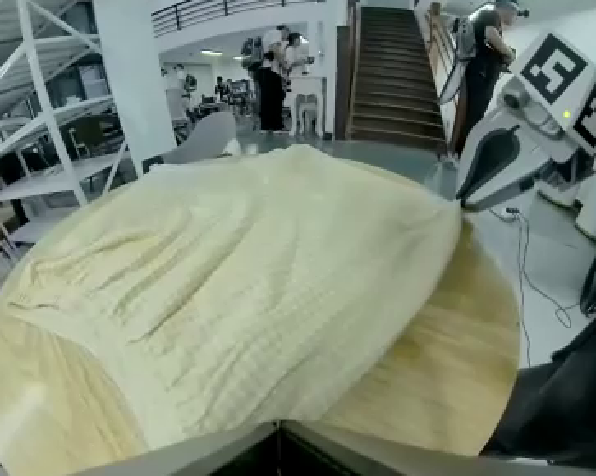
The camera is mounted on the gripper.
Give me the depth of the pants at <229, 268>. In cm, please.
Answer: Depth: 18.6 cm.
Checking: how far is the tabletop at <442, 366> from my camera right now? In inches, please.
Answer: Looks like 4.7 in.
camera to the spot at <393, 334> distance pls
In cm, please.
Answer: About 13.4 cm from the camera.
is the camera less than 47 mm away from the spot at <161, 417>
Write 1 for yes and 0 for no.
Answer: 0
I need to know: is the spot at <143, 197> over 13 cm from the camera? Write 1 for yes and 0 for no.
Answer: 1
